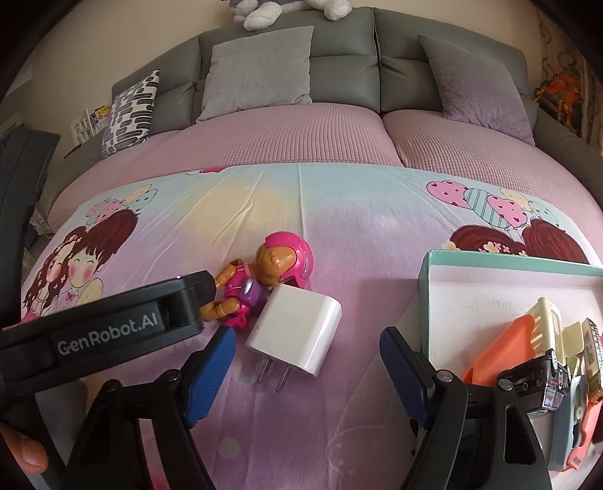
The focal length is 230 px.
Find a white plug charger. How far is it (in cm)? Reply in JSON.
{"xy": [296, 325], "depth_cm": 11.9}
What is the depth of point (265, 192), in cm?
24.6
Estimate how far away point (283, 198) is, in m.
0.23
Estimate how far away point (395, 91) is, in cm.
60.7
